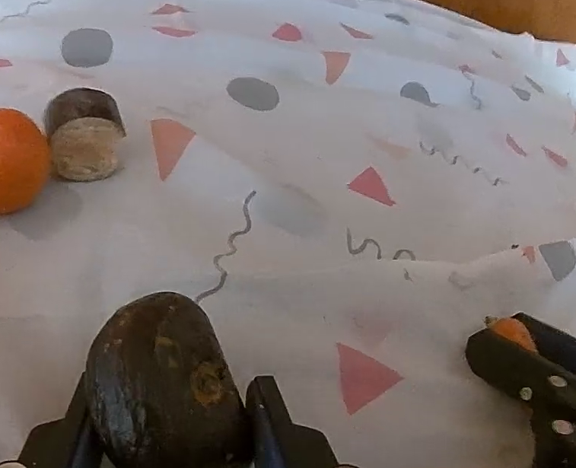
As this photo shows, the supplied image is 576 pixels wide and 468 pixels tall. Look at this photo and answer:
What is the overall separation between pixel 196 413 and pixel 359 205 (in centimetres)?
15.0

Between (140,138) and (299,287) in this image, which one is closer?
(299,287)

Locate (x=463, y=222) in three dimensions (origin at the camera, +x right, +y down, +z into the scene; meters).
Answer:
(0.097, -0.007, 0.244)

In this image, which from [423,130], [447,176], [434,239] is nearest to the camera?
[434,239]

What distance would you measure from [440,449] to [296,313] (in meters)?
0.072

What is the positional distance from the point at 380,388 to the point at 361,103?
0.649 ft

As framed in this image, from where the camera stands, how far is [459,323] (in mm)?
191

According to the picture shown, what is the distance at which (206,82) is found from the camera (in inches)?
10.09

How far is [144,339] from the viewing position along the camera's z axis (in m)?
0.094

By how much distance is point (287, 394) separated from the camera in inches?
5.60

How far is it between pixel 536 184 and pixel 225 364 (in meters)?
0.294

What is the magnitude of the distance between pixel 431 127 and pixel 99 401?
28.2 centimetres

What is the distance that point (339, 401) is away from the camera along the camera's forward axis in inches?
5.77

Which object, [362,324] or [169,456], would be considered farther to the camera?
[362,324]

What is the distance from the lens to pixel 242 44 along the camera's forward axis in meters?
0.284

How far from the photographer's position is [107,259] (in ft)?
0.502

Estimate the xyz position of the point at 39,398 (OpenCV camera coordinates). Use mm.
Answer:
(-68, 46, 111)

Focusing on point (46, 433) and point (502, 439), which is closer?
point (46, 433)

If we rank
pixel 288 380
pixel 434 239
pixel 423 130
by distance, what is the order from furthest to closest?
pixel 423 130 > pixel 434 239 > pixel 288 380

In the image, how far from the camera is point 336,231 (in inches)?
8.00

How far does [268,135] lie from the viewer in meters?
0.239

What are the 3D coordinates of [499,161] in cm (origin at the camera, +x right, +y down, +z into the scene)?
(15.5, -5.2, 31.2)

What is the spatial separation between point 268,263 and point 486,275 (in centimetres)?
11.7
